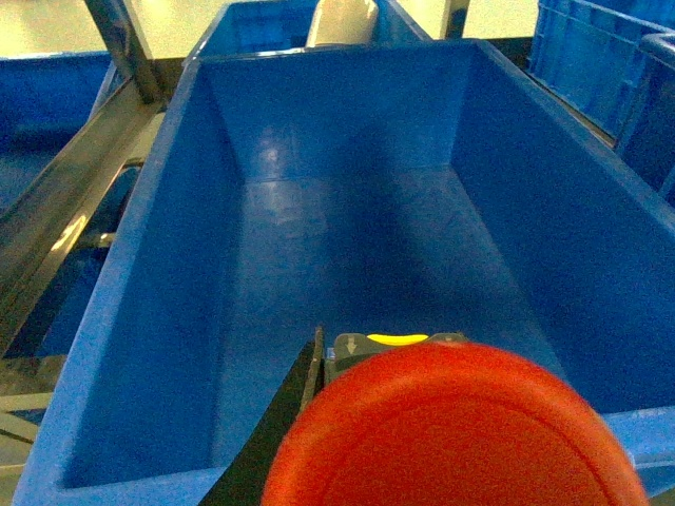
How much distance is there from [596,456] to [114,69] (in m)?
1.12

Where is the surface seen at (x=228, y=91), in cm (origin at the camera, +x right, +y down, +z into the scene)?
(-14.3, -21.2, 51.8)

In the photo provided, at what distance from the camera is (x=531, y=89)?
408 millimetres

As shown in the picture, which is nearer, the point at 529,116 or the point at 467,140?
the point at 529,116

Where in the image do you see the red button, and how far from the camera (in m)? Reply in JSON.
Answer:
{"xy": [452, 431], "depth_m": 0.059}

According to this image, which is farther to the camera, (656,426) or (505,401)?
(656,426)

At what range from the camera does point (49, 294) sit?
52.4 cm

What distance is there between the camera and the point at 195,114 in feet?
1.43

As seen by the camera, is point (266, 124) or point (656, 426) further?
point (266, 124)

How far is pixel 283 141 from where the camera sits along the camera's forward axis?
0.57 metres

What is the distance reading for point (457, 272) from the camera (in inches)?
18.74

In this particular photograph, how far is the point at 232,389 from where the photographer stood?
382 millimetres

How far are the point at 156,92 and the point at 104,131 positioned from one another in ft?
0.67

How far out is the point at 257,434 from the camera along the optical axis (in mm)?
68

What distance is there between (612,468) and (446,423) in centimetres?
2.4

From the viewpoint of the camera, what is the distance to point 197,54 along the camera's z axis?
1.891ft

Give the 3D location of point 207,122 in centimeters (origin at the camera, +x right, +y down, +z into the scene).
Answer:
(-15.3, -15.7, 47.0)

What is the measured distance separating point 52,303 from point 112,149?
0.36 meters
